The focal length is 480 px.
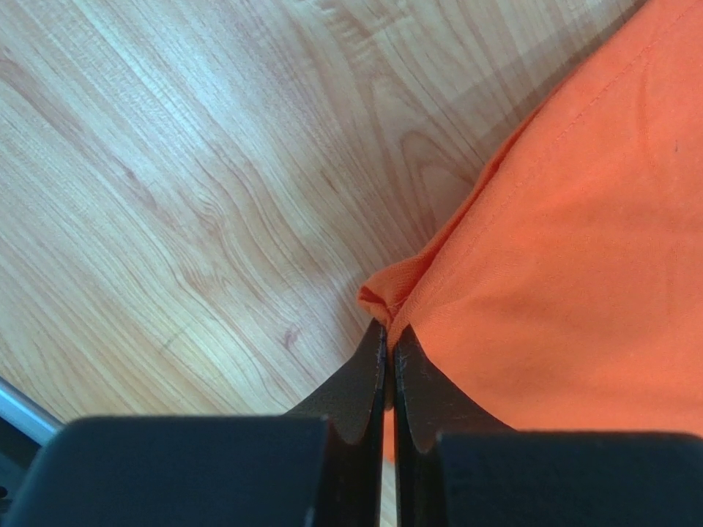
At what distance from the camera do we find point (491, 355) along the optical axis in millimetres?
180

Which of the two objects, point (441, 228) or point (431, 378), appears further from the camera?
point (441, 228)

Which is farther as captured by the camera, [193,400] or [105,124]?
[193,400]

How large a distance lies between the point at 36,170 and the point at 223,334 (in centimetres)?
7.7

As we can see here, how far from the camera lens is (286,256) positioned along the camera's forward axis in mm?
168

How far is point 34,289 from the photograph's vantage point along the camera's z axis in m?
0.166

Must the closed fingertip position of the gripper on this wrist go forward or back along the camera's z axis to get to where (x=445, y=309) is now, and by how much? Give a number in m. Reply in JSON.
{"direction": "forward", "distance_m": 0.022}

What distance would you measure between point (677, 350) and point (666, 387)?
0.73 inches

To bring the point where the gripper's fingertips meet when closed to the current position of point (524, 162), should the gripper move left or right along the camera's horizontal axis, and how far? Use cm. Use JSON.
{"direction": "right", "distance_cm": 4.5}

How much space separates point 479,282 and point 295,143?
0.261 feet

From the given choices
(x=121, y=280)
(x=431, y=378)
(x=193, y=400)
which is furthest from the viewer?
(x=193, y=400)

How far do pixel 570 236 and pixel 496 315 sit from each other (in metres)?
0.040

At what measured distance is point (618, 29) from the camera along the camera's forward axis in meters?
0.146

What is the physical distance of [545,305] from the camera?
17.6cm

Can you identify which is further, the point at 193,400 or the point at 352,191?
the point at 193,400

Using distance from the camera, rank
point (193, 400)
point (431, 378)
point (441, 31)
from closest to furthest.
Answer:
point (431, 378)
point (441, 31)
point (193, 400)

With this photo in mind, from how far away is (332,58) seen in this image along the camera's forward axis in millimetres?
146

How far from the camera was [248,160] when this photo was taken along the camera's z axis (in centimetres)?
15.6

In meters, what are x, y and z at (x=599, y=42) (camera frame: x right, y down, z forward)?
(0.082, -0.073, 0.149)

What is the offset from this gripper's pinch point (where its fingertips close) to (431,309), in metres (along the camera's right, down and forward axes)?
(0.016, -0.004, 0.019)

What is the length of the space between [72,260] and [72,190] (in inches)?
0.94

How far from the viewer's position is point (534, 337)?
18.0 cm

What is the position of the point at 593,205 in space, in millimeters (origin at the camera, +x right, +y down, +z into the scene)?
(88, -21, 165)

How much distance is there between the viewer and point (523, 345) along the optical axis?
0.593 ft

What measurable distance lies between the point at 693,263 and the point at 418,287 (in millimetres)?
119

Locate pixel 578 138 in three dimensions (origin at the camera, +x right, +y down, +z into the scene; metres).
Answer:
(0.078, -0.043, 0.156)

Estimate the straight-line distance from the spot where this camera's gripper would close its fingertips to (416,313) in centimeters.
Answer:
1.3
